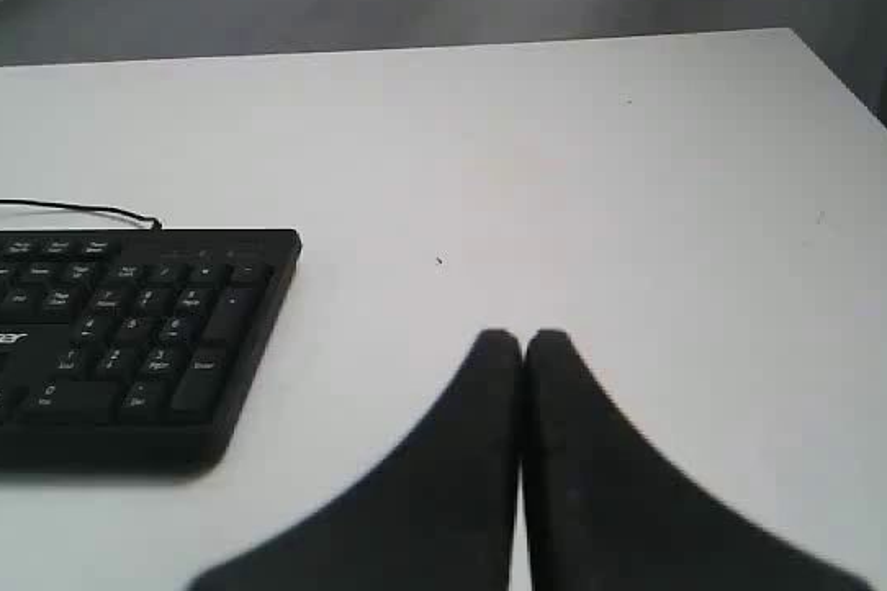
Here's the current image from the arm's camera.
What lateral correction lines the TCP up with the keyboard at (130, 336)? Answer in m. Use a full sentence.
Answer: Measured sideways from the fingers, the position of the keyboard at (130, 336) is 0.152 m to the left.
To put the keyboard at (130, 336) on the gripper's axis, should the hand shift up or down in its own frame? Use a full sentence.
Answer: For pointing at the keyboard at (130, 336), the required vertical shift in the gripper's own frame is down.
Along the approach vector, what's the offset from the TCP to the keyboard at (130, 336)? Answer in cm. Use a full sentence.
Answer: Moving straight along its axis, the tool tip reaches the level of the keyboard at (130, 336) after 18.7 cm.
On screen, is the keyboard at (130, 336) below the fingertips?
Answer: No.
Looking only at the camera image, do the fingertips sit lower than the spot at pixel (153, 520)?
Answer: No.
